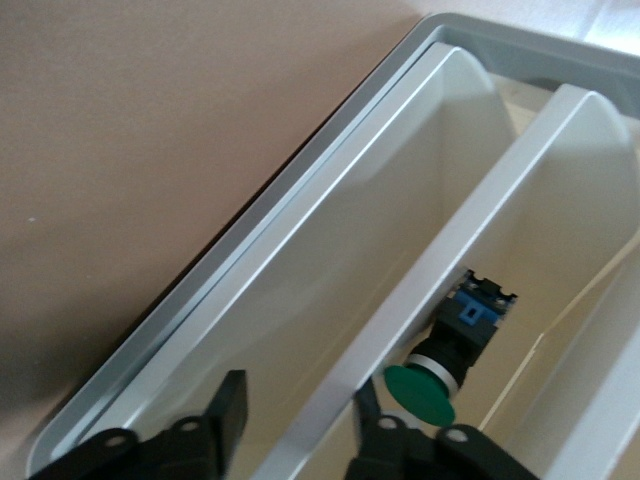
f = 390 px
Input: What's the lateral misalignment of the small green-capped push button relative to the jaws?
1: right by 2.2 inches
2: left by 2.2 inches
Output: 1
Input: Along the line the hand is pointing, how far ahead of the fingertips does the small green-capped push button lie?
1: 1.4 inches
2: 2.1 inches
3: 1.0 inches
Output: 3
